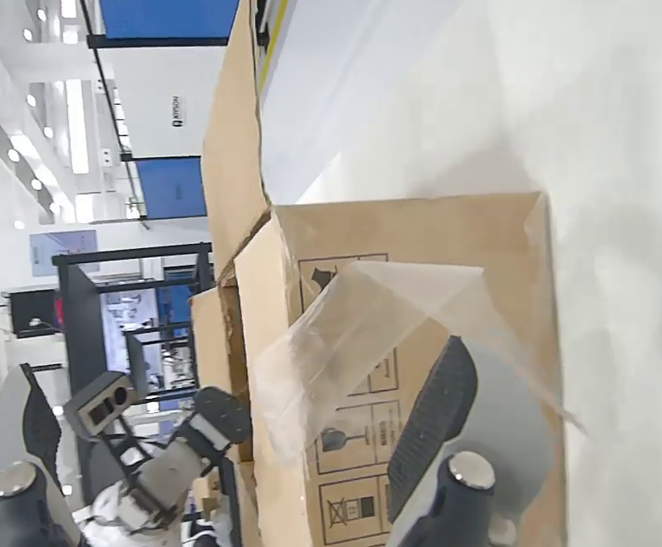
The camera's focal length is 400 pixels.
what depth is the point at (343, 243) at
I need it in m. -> about 0.220 m
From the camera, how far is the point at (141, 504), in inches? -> about 12.6 in
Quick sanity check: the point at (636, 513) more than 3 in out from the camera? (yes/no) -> yes
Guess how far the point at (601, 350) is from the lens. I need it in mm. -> about 224 mm
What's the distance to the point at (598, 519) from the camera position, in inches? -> about 8.9 in
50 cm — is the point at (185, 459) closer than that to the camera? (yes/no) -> yes
